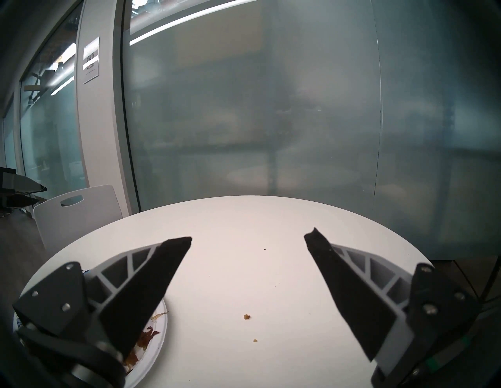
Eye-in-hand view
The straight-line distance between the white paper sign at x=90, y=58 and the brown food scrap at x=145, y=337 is 1.612 metres.
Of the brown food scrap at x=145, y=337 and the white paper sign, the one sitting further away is the white paper sign.
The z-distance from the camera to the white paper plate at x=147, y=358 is 0.181 metres.
